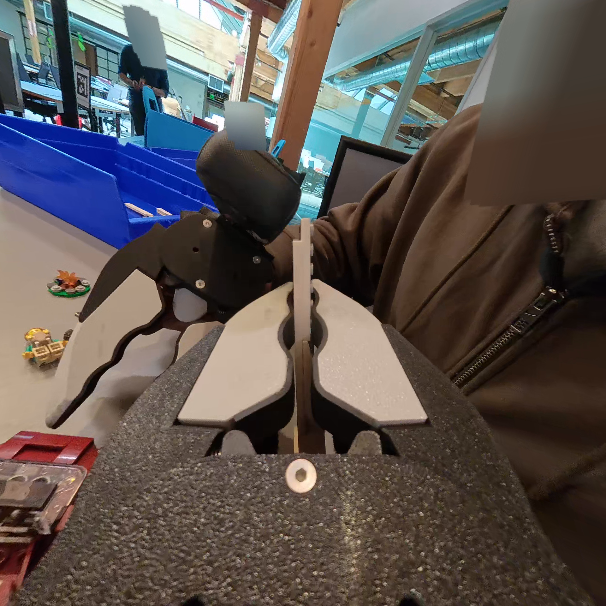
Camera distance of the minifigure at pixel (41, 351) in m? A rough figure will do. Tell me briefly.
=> About 0.19 m from the camera.
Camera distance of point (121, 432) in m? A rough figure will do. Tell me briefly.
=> About 0.06 m from the camera.
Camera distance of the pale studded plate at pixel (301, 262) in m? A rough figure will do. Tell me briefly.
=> About 0.10 m from the camera.
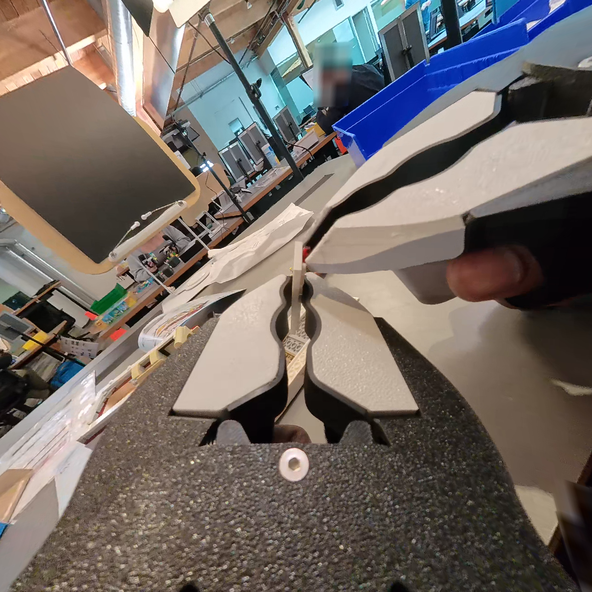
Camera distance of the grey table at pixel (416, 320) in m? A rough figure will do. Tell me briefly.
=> About 0.20 m from the camera.
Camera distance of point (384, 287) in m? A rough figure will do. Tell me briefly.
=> About 0.25 m from the camera.
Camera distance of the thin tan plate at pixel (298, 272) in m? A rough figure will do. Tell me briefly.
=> About 0.11 m from the camera.
